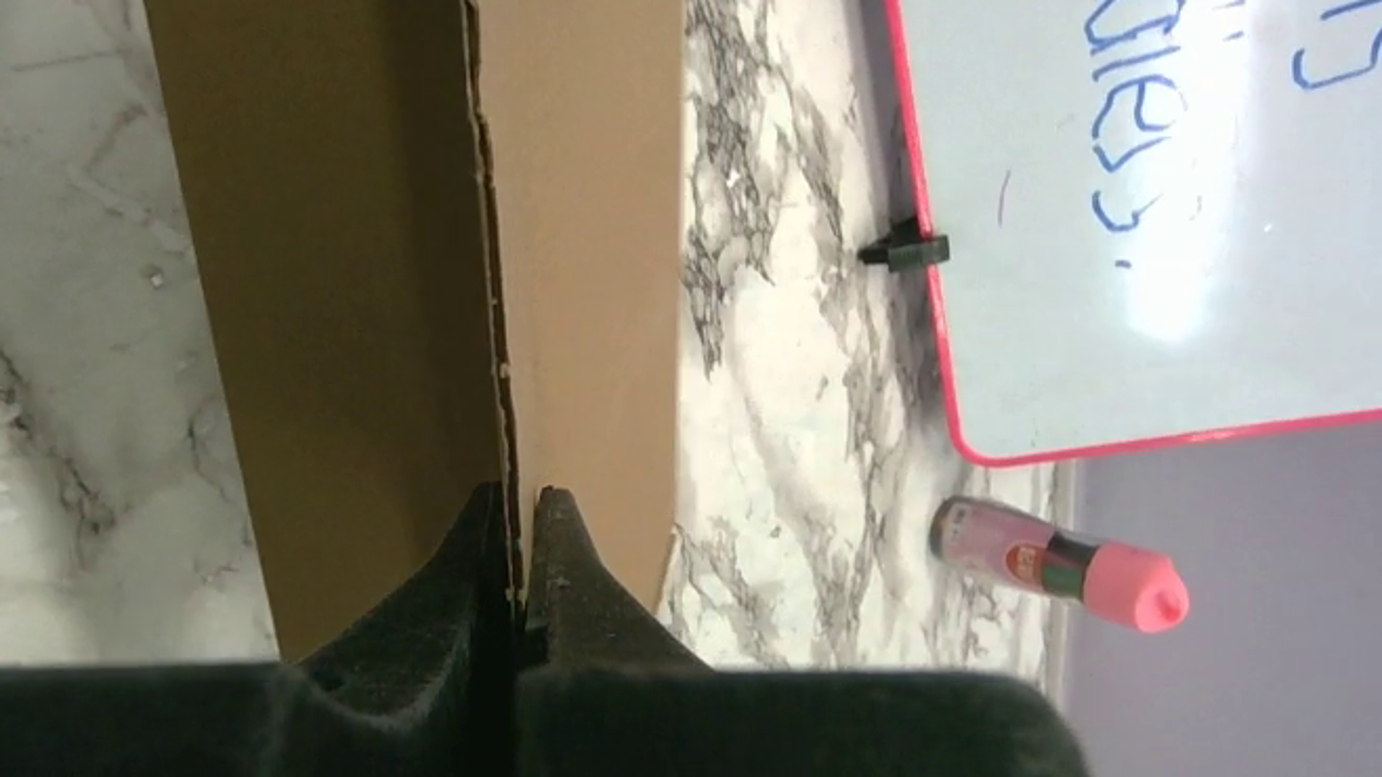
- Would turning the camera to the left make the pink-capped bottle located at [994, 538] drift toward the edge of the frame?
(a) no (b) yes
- b
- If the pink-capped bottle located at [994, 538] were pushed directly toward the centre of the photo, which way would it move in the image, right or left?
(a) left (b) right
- a
